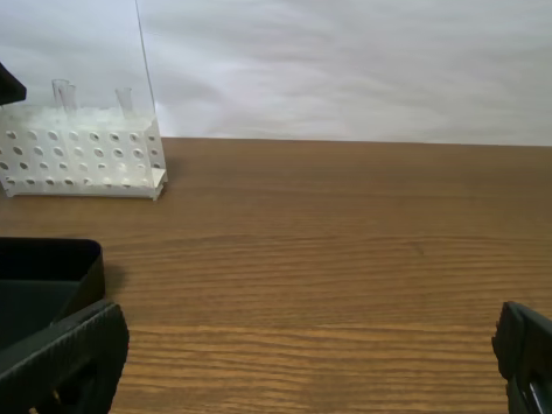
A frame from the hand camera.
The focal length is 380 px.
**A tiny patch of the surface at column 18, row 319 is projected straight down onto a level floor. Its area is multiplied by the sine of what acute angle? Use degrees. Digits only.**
90

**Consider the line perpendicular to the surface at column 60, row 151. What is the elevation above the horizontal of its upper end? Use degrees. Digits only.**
1

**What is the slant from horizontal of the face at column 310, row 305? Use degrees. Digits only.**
0

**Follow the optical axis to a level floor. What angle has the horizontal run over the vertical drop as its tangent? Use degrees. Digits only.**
57

